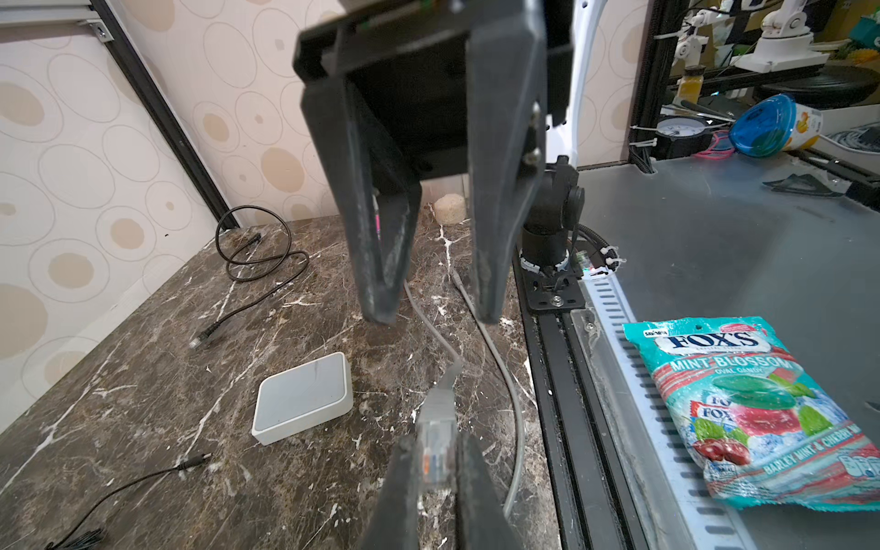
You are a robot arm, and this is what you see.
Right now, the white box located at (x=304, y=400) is 29.8 centimetres from the gripper tips.
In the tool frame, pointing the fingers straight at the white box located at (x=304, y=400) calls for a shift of 14.3 centimetres left and 18.2 centimetres down.
